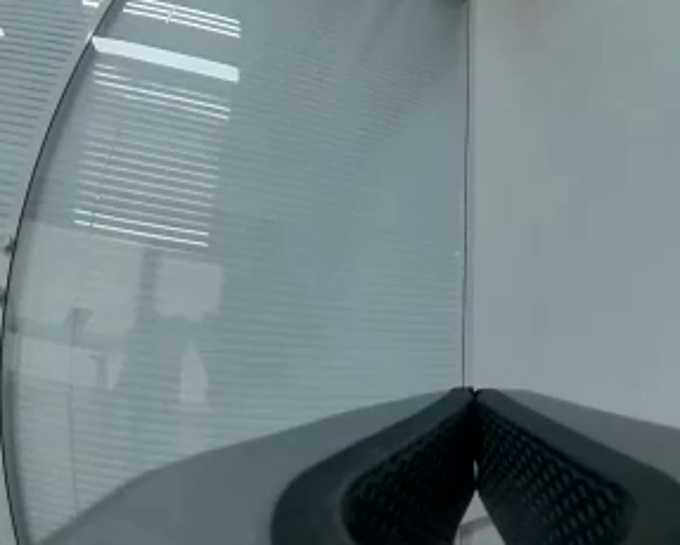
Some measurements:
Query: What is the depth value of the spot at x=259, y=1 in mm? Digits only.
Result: 882
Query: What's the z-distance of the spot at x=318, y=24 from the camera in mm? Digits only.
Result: 915
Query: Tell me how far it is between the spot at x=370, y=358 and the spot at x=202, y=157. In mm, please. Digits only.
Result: 594
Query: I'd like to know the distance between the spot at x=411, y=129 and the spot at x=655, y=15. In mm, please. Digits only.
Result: 774
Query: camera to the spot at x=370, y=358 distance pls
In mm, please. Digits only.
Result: 849
